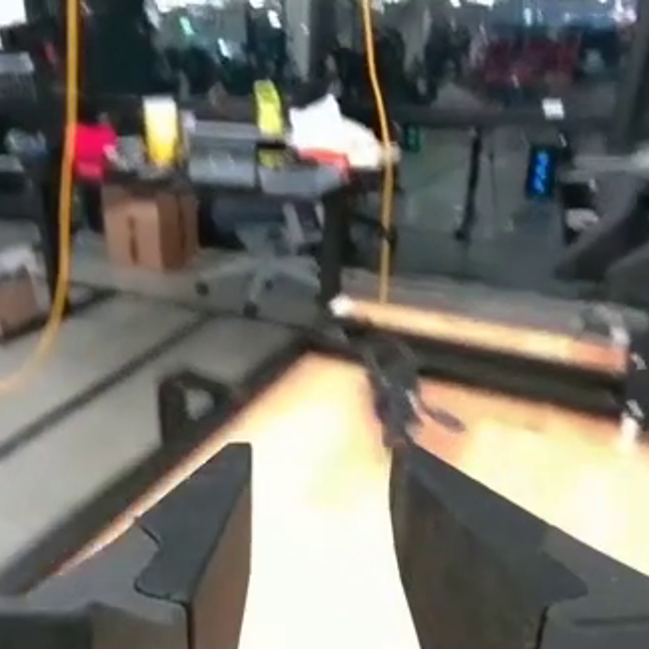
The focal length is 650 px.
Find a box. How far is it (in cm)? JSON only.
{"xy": [148, 216], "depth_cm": 386.2}
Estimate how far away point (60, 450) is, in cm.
223.0
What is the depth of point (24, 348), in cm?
295.2
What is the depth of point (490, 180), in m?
3.524
